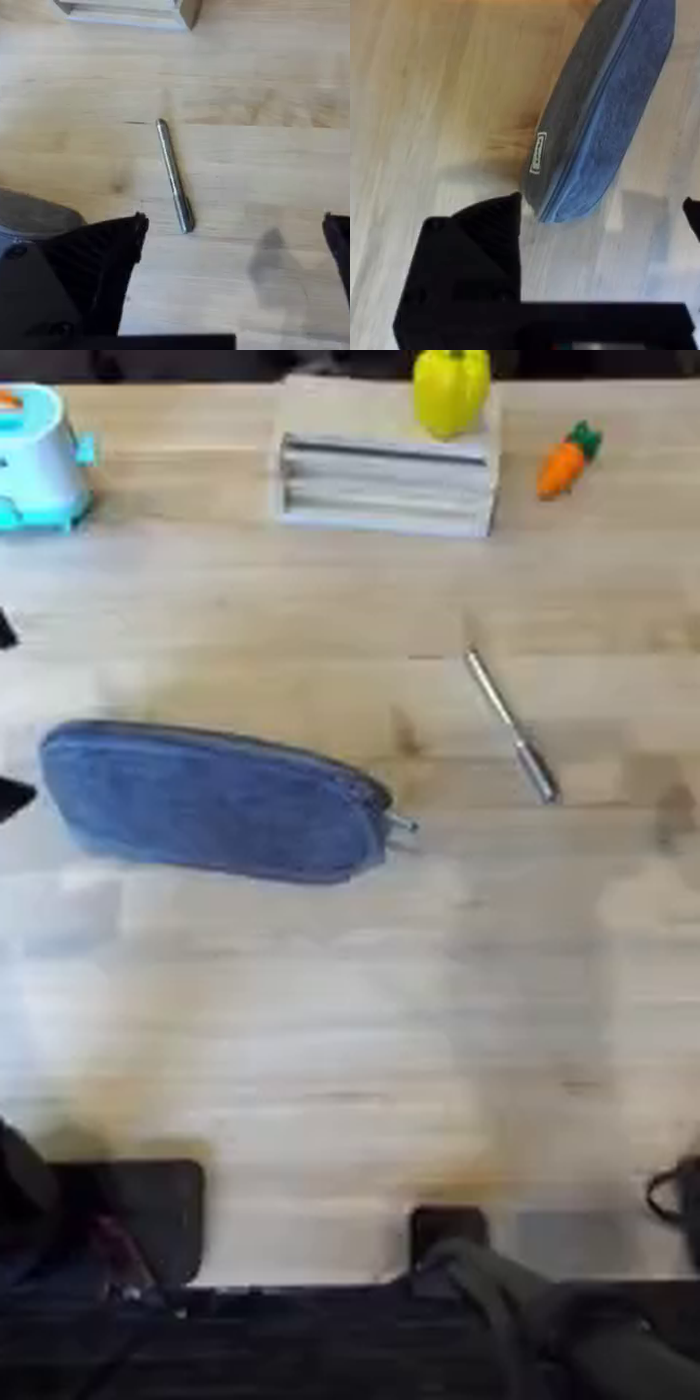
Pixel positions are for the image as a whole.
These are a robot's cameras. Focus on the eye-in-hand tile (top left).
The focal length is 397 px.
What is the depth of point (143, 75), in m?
0.506
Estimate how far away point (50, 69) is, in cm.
53.8
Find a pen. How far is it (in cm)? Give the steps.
Position in the image: (175, 177)
Edge pixels: (158, 118), (190, 232)
Size in the image = sqrt((190 - 158)^2 + (232 - 118)^2) = 118 px
True size ≈ 14.5 cm
Depth = focal length * true size / size in the image = 397 * 14.5 / 118 = 48.8 cm
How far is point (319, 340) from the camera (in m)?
0.408
